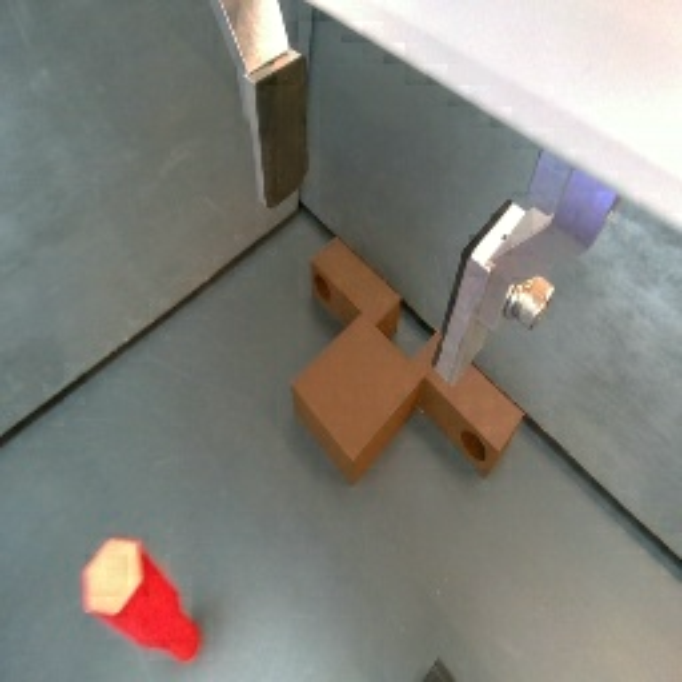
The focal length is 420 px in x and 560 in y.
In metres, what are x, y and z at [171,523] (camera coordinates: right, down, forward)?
(-0.104, 0.087, 0.268)

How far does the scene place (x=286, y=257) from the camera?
0.382 m

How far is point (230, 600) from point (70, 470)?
13.5 centimetres

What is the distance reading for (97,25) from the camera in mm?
310

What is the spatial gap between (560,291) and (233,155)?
0.906 feet

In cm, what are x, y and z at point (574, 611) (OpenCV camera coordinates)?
(14.3, 11.9, 24.5)

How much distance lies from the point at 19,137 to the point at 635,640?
0.460 m

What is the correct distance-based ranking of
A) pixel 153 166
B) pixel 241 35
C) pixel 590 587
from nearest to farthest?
pixel 241 35 < pixel 590 587 < pixel 153 166

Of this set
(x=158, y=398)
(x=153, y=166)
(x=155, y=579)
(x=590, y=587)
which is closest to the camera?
(x=155, y=579)

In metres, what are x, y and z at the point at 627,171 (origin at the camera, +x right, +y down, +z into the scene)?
(0.043, -0.019, 0.060)

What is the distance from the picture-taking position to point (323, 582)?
0.827 ft

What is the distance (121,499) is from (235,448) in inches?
3.07

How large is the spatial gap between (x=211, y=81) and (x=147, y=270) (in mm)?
133

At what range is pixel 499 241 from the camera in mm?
111

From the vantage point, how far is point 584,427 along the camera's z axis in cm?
27.9

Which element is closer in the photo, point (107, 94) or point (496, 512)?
point (496, 512)

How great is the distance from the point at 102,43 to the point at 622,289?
0.392 m

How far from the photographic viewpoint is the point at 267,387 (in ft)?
1.040

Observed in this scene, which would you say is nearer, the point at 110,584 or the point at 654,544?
the point at 110,584

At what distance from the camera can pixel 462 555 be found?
26.0cm

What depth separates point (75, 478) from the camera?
0.282 metres

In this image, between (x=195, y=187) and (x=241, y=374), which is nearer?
(x=241, y=374)

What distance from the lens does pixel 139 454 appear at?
291mm
